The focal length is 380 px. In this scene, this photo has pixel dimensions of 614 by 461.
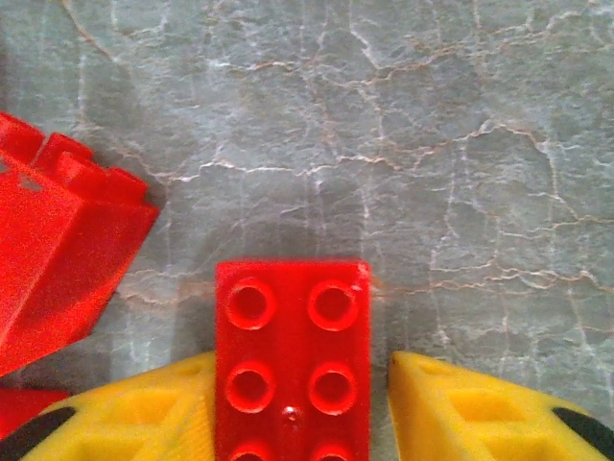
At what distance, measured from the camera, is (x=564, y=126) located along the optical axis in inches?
3.65

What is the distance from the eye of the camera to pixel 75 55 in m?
0.097

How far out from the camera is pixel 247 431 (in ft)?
0.236

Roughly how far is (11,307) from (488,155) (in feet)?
0.347

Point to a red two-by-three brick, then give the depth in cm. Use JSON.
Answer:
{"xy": [293, 336], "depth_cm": 7.2}

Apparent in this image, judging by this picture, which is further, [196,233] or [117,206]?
[196,233]

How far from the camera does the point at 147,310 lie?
0.096 meters

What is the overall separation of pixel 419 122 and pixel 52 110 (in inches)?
3.75

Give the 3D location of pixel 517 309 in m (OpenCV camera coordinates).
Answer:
(0.051, 0.021, 0.093)

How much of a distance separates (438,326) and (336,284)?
3.9 cm

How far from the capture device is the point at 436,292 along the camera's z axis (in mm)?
93

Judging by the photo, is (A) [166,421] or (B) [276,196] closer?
(A) [166,421]

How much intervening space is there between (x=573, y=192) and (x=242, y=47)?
91 mm

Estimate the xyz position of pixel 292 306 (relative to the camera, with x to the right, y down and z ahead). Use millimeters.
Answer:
(-4, 15, 71)

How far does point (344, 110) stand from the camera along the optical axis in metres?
0.095

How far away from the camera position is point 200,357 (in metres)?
0.084

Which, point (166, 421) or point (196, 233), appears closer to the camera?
point (166, 421)

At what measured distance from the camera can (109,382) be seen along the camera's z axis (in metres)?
0.096

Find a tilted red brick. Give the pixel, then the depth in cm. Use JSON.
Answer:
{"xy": [58, 258], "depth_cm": 6.7}
